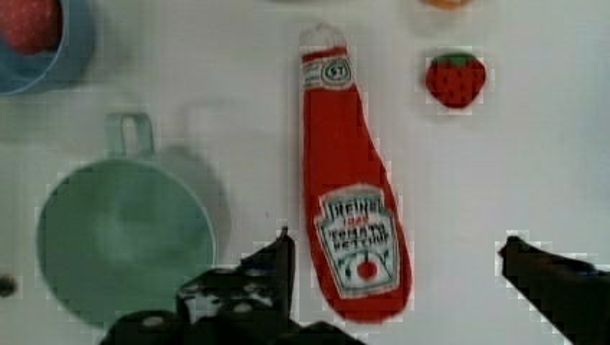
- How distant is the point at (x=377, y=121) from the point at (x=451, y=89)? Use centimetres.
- 6.2 cm
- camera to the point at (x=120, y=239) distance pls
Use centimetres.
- 36.9 cm
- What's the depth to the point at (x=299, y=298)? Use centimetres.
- 36.1 cm
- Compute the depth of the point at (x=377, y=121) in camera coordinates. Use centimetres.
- 35.8 cm
